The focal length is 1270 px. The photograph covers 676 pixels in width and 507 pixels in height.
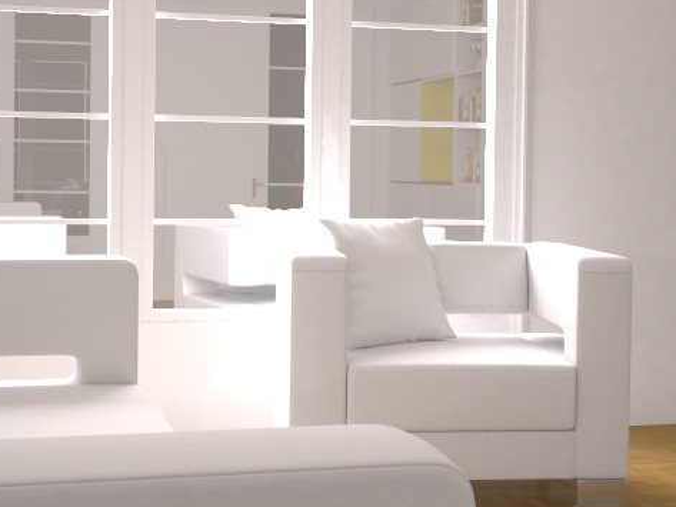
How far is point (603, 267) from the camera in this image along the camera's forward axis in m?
4.03

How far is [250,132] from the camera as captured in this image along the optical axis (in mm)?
5081

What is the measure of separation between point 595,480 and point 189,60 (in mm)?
2242

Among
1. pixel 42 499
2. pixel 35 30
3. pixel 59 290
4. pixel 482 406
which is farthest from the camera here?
pixel 35 30

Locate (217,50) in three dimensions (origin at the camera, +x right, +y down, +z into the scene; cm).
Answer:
(-48, -81, 502)

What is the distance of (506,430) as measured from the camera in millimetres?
4048

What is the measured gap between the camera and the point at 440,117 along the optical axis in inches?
209

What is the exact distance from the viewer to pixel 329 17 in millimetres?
5091

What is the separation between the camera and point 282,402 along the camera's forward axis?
4260 millimetres

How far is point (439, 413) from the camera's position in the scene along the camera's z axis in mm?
3992

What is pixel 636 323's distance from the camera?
18.3ft

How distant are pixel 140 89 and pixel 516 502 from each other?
2099 mm

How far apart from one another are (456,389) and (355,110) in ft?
5.25

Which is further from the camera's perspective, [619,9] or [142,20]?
[619,9]

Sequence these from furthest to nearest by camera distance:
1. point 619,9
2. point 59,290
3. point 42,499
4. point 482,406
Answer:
point 619,9
point 482,406
point 59,290
point 42,499

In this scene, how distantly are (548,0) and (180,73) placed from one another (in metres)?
1.60

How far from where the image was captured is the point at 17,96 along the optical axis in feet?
15.8

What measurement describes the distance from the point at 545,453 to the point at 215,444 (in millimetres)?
3042

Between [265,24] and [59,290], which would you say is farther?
[265,24]

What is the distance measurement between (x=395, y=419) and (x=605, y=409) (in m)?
0.68

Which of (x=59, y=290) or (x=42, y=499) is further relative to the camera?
(x=59, y=290)

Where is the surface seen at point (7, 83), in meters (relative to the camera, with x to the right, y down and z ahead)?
(-1.26, -0.65, 4.81)

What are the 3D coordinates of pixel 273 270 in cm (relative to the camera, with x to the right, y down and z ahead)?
(-26, 7, 515)
